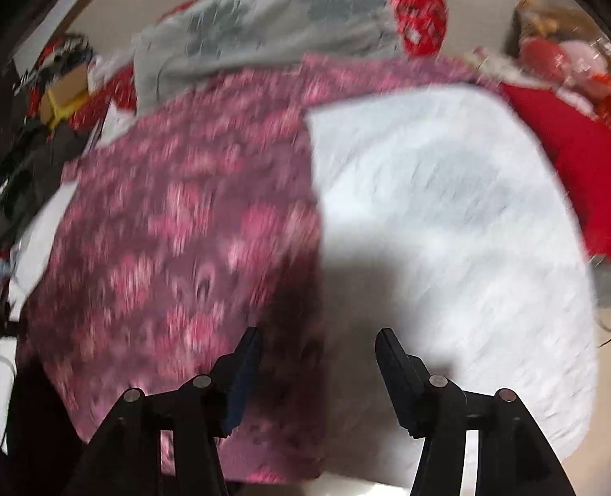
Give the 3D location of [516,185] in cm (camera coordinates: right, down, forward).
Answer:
(17.4, -5.7, 15.1)

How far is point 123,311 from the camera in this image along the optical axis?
16.9cm

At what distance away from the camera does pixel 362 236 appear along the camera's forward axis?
15.3cm

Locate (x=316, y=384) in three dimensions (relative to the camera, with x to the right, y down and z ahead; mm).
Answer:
(5, 72, 120)

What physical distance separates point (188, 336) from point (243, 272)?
0.057m

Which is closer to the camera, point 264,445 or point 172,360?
point 264,445

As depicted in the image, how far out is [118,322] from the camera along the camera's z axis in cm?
16.5

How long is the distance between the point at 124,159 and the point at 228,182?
0.845 feet

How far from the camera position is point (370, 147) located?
0.193 metres

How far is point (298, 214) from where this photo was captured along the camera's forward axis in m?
0.171

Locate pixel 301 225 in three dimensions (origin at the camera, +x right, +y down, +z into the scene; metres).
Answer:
(-0.002, -0.015, 0.166)

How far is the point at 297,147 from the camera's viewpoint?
21.2 centimetres

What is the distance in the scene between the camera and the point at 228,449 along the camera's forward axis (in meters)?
0.107

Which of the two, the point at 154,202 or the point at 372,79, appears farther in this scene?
the point at 372,79

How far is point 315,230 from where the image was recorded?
162mm

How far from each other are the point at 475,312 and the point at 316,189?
0.132 metres

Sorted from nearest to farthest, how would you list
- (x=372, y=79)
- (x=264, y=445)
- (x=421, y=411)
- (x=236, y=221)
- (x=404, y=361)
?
(x=421, y=411), (x=404, y=361), (x=264, y=445), (x=236, y=221), (x=372, y=79)

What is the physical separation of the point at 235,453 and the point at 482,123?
1.179ft

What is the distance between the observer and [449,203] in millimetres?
152

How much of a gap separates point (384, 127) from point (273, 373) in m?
0.219

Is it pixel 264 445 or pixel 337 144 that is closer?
pixel 264 445

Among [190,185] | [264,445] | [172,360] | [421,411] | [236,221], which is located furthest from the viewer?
[190,185]

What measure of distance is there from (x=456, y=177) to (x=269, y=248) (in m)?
0.148
